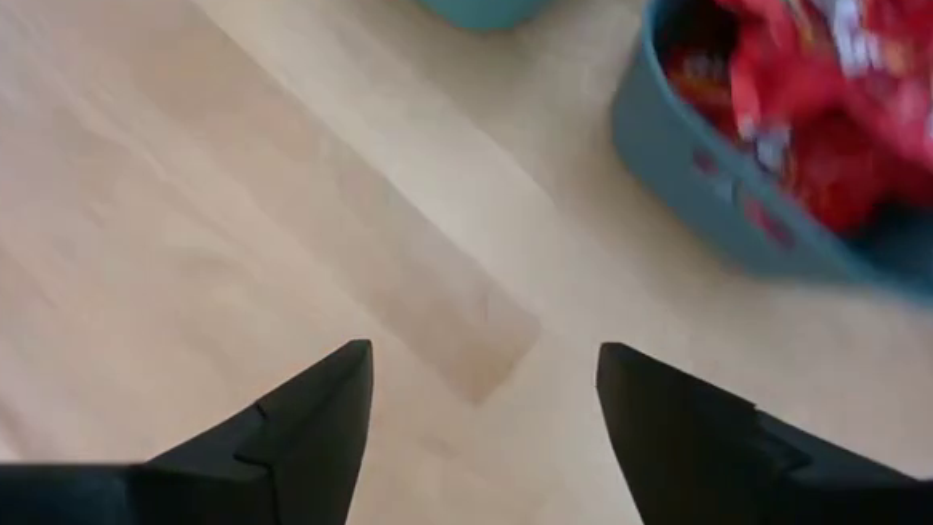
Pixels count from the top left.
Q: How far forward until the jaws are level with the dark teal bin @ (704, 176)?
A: 8.6 cm along the approach axis.
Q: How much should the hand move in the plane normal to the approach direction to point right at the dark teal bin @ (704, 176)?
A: Shift 8.3 cm to the right and 2.2 cm up.
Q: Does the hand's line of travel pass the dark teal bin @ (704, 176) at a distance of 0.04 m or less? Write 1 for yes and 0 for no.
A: 0
